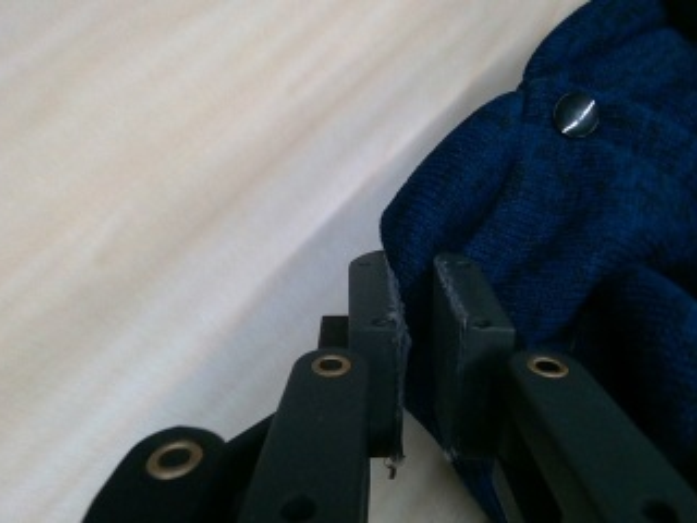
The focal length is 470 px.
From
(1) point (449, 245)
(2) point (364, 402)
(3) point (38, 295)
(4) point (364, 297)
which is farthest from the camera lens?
(3) point (38, 295)

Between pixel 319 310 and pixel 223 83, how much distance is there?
0.110m

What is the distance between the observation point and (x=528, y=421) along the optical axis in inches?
2.39

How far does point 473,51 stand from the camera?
0.695ft

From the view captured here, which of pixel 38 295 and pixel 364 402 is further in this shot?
pixel 38 295

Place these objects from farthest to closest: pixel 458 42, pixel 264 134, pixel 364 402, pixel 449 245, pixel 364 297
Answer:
1. pixel 458 42
2. pixel 264 134
3. pixel 449 245
4. pixel 364 297
5. pixel 364 402

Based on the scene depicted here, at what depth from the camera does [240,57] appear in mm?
209

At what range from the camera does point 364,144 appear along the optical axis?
19.1cm

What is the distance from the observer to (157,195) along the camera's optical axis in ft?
0.597

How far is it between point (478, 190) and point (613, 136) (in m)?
0.055

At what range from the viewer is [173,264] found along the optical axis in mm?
171

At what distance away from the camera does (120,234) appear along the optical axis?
176 millimetres

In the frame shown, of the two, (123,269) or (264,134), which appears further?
(264,134)

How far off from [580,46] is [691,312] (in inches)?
4.09

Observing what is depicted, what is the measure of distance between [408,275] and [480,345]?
3.0cm

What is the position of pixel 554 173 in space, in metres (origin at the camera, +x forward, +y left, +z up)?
(0.127, -0.056, 0.024)

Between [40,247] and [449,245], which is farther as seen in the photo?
[40,247]

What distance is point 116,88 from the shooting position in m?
0.203

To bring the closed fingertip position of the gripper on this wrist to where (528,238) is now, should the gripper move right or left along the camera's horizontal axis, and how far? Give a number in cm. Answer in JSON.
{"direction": "right", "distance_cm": 3.2}

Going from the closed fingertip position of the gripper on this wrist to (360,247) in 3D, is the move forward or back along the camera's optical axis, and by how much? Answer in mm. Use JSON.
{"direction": "forward", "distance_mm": 60}

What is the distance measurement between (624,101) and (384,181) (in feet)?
0.278

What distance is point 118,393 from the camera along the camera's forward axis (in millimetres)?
154

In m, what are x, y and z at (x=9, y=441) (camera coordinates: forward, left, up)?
(0.148, 0.104, -0.055)

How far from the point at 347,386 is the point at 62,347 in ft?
0.440

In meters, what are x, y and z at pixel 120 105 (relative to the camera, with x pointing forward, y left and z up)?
(0.199, 0.094, 0.064)

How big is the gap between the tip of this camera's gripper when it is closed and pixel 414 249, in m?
0.017

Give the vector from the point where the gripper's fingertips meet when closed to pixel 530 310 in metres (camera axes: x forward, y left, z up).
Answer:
(0.000, -0.030, -0.004)
